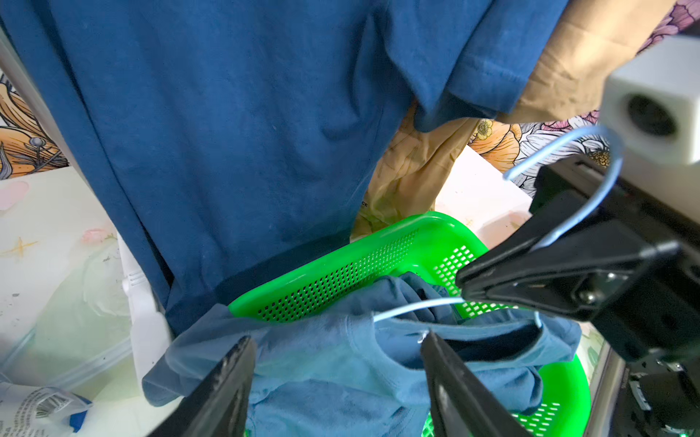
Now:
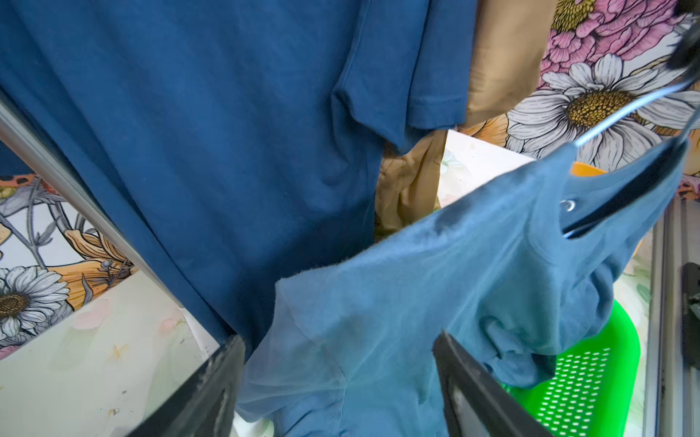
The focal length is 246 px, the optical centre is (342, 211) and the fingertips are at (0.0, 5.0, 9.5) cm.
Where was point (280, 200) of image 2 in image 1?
[265, 133]
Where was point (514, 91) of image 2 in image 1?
[577, 99]
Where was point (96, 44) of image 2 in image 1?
out of view
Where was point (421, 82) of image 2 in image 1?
[485, 36]
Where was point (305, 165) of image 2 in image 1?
[307, 100]
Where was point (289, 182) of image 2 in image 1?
[282, 115]
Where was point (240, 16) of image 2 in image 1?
out of view
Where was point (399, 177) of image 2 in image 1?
[406, 159]
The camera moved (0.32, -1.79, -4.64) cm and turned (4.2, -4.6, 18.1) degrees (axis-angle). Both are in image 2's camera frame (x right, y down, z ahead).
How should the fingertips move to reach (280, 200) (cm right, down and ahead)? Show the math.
Same point in image 1: (265, 133)
Lens distortion: small, but non-square pixels can throw off triangulation
Estimated depth ≈ 30.6 cm
Right of the camera = (x - centre x) · depth / focal length = (280 - 342) · 30.6 / 246 = -7.7 cm
Down from the camera = (y - centre y) · depth / focal length = (200 - 211) · 30.6 / 246 = -1.4 cm
Offset = (right, down, depth) - fingertips = (-7.7, -1.4, 30.6) - (0.0, 5.0, 9.5) = (-7.7, -6.4, 21.1) cm
Between the fingers? no
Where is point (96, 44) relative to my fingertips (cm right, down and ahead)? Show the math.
Same point in image 1: out of view, so can't triangulate
Estimated depth ≈ 17.7 cm
Right of the camera ≈ -17.8 cm
Down from the camera ≈ -11.3 cm
Offset = (right, down, depth) - fingertips = (-17.8, -11.3, 17.7) - (0.0, 5.0, 9.5) = (-17.8, -16.3, 8.2) cm
Between the fingers? no
